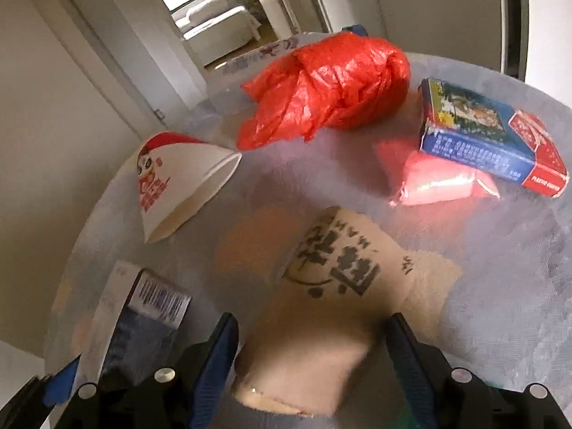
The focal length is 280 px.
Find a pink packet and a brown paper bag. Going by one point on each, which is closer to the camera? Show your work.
Pink packet: pixel (440, 182), depth ≈ 12.7 cm
Brown paper bag: pixel (329, 311), depth ≈ 10.3 cm
Compare the depths: 10.3 < 12.7
Closer: brown paper bag
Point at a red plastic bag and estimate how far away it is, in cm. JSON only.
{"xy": [334, 87], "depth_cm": 14.8}
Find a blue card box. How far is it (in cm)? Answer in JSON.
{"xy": [486, 143], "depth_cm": 10.8}
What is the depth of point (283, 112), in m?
0.154
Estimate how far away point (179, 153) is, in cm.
18.4
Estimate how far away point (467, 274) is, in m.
0.122
